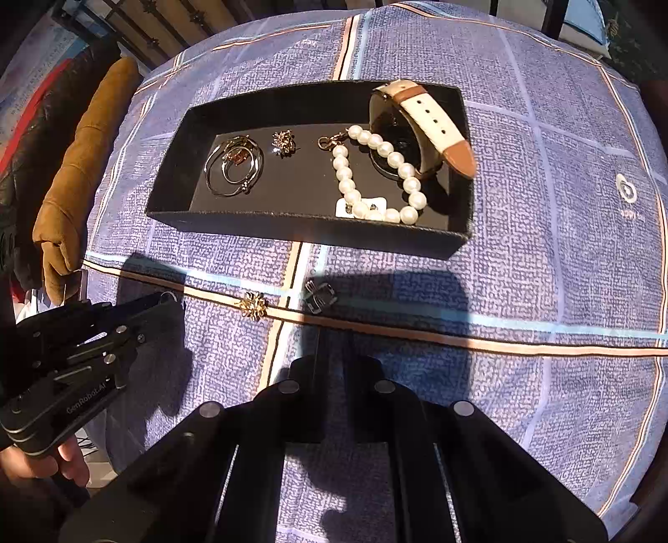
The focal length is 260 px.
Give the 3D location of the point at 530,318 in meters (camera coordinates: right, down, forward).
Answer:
(0.109, 0.026, 0.109)

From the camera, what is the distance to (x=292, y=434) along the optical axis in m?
0.072

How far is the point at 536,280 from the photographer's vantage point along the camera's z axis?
0.112 meters

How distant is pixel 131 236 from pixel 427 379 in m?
0.267

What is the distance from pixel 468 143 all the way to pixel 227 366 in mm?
181

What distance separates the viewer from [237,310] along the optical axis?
0.510ft

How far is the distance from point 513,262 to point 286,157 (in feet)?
0.533

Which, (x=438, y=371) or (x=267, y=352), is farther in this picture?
(x=267, y=352)

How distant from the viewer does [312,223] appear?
0.382 ft

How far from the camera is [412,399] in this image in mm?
75

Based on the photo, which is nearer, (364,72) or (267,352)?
(267,352)

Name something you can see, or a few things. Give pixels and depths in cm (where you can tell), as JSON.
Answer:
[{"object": "gold flower brooch", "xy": [253, 305], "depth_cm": 15.2}, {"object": "tan cushion", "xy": [83, 166]}, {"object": "blue checked cloth", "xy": [543, 250], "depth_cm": 11.3}, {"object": "dark silver ring", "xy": [320, 295]}, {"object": "pearl bracelet", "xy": [375, 180]}, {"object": "white-strap watch", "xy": [422, 121], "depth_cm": 9.1}]

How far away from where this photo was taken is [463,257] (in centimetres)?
12.9

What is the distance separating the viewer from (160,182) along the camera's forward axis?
0.148 meters

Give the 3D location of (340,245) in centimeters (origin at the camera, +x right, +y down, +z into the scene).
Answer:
(0.4, -1.5, 14.6)

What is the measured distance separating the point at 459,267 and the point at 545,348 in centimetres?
7.3

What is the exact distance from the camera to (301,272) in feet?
0.499

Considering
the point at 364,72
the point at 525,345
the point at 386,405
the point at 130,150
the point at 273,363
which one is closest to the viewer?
the point at 386,405
